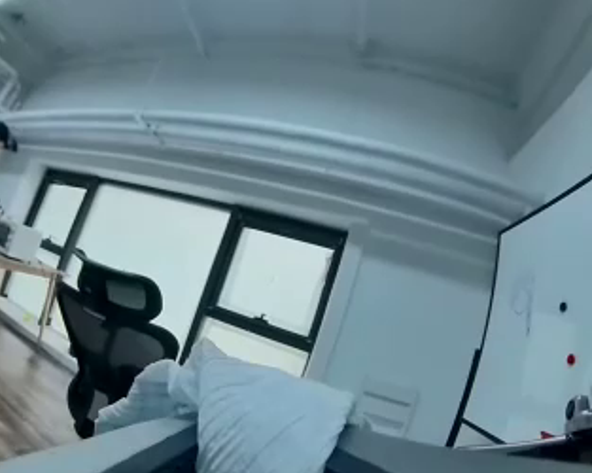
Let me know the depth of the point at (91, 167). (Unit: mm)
About 2270 mm.
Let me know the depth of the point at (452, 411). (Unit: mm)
About 1576 mm.
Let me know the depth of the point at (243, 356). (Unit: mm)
About 2001 mm.
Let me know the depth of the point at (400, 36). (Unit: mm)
About 2074 mm.
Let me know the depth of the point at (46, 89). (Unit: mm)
About 2532 mm.
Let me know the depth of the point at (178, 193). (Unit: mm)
About 2419 mm.
